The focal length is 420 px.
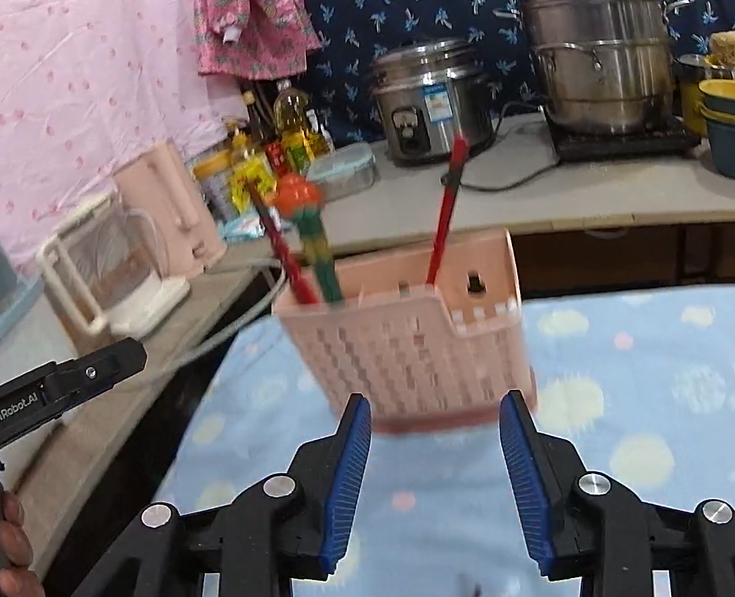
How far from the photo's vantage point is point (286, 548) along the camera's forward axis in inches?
2.60

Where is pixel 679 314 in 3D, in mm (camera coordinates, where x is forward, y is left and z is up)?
(342, -314, -16)

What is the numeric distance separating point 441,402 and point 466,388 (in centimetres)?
2.7

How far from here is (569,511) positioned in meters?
0.066

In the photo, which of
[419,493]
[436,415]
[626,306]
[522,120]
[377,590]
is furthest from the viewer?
[522,120]

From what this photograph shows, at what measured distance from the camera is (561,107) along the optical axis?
2.143ft

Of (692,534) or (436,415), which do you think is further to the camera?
(436,415)

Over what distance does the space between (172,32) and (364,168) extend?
2.340 ft

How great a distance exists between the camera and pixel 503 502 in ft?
0.895

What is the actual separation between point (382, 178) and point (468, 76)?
0.960 ft

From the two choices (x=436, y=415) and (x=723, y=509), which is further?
(x=436, y=415)

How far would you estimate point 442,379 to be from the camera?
322 mm

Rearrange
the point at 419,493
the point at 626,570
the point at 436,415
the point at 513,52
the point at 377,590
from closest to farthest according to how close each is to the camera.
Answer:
1. the point at 626,570
2. the point at 377,590
3. the point at 419,493
4. the point at 436,415
5. the point at 513,52

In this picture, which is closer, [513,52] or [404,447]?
[404,447]

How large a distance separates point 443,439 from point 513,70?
3.222ft

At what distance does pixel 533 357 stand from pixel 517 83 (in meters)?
0.892

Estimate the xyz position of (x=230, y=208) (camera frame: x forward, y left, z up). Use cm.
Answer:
(94.3, 32.8, 20.9)

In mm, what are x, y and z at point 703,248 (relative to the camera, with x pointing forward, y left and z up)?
(570, -588, 92)

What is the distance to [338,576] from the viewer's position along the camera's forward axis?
0.883 ft

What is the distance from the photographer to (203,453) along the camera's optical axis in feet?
1.429

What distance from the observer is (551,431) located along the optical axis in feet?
1.004

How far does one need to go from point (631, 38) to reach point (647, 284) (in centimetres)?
44.9

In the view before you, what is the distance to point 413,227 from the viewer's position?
0.644 metres
